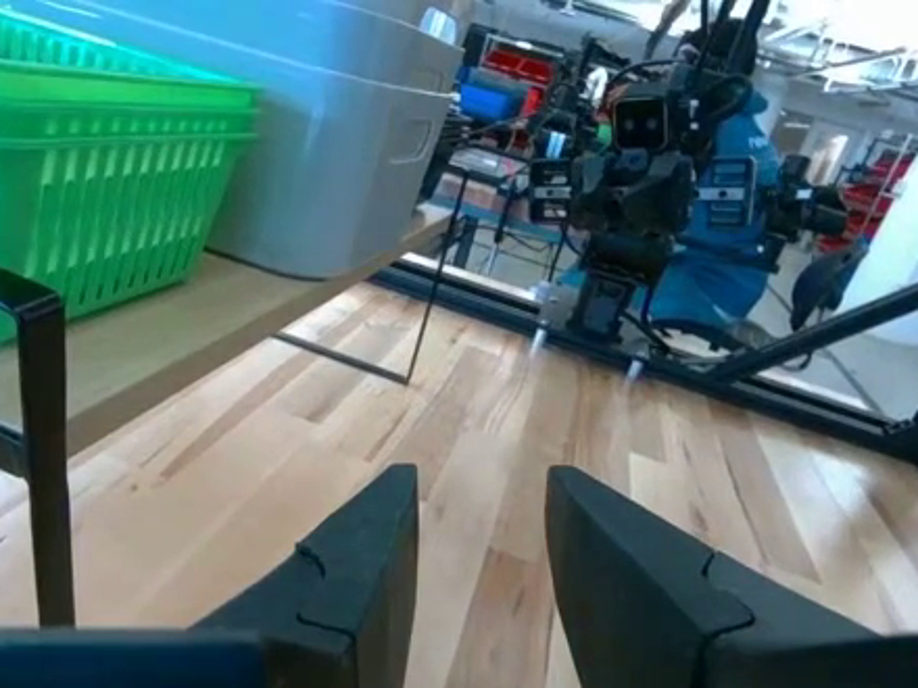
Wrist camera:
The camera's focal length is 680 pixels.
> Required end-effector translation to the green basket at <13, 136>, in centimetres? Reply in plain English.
Relative to the gripper's fingertips, the green basket is positioned 9.8 cm to the left, 5.6 cm up and 5.2 cm forward.
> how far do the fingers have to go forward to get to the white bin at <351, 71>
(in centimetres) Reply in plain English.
In the gripper's forward direction, the gap from the tips to the white bin measures 16.9 cm.
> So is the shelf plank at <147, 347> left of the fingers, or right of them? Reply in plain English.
The shelf plank at <147, 347> lies to the gripper's left.
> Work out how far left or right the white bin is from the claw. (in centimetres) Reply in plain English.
To line the gripper up with the white bin, it needs to move 4.0 cm to the left.
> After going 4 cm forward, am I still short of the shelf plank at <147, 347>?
Yes.
